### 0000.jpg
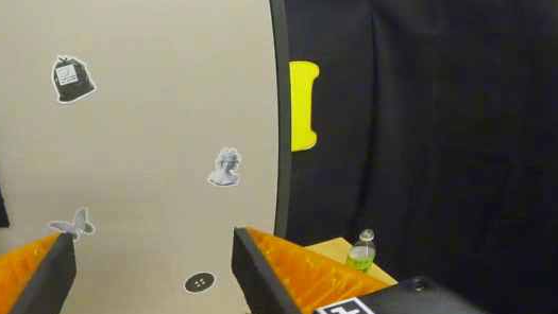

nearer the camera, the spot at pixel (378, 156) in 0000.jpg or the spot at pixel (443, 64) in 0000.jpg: spot at pixel (443, 64) in 0000.jpg
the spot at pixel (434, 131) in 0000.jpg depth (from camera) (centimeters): 103.6
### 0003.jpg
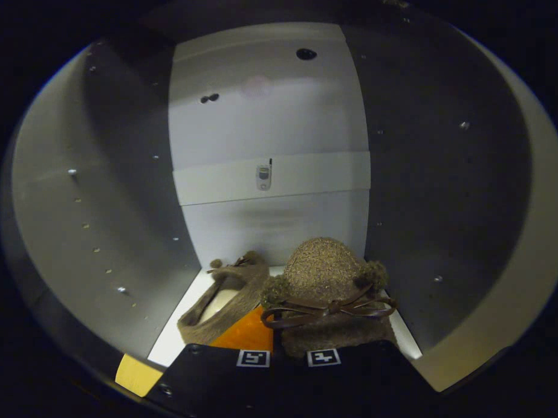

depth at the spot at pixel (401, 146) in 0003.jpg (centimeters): 18.0
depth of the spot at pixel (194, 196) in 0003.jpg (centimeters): 31.2
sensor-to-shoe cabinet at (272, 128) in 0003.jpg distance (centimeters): 27.4
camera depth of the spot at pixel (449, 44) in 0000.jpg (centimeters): 90.3
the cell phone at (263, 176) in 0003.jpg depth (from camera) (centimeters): 29.8
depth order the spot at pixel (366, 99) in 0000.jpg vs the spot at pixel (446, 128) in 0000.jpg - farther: spot at pixel (366, 99) in 0000.jpg
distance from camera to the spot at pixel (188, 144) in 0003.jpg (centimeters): 28.3
